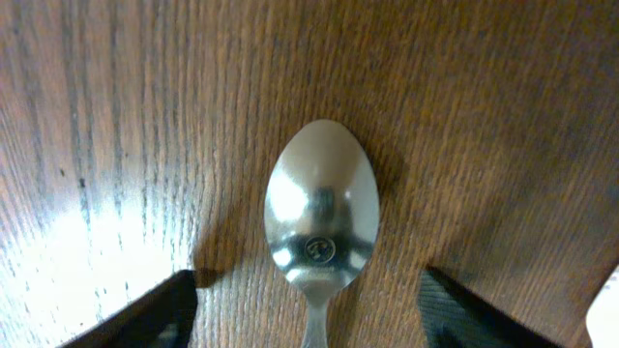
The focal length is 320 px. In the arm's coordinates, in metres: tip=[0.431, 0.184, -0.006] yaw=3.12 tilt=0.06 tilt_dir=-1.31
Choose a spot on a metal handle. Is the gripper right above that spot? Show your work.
Metal handle: pixel (319, 319)
Going straight down, the gripper lands at: (307, 285)
Gap right in the picture ~ 0.004 m
Gap up in the picture ~ 0.000 m
Picture right, in the arm's axes = (cos(yaw), sin(yaw)) = (cos(3.12), sin(3.12)) = (-1.000, 0.022)
Picture up, in the arm's axes = (-sin(yaw), cos(yaw)) = (-0.022, -1.000)
Move = gap right * picture right + gap up * picture up = 0.004 * (-1.000, 0.022) + 0.000 * (-0.022, -1.000) = (-0.004, 0.000) m
Goal = tip + move = (0.431, 0.184) + (-0.004, 0.000) = (0.427, 0.184) m
Distance to move = sqrt((-0.004)**2 + 0.000**2) = 0.004 m
Lined up (within 0.02 m)? 0.004 < 0.02, so yes
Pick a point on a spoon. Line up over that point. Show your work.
Spoon: pixel (321, 202)
Going straight down, the gripper lands at: (307, 285)
Gap right in the picture ~ 0.003 m
Gap up in the picture ~ 0.034 m
Picture right, in the arm's axes = (cos(yaw), sin(yaw)) = (cos(3.12), sin(3.12)) = (-1.000, 0.022)
Picture up, in the arm's axes = (-sin(yaw), cos(yaw)) = (-0.022, -1.000)
Move = gap right * picture right + gap up * picture up = 0.003 * (-1.000, 0.022) + 0.034 * (-0.022, -1.000) = (-0.004, -0.034) m
Goal = tip + move = (0.431, 0.184) + (-0.004, -0.034) = (0.427, 0.150) m
Distance to move = sqrt((-0.004)**2 + (-0.034)**2) = 0.034 m
Already lined up (within 0.02 m)? 0.034 >= 0.02, so no
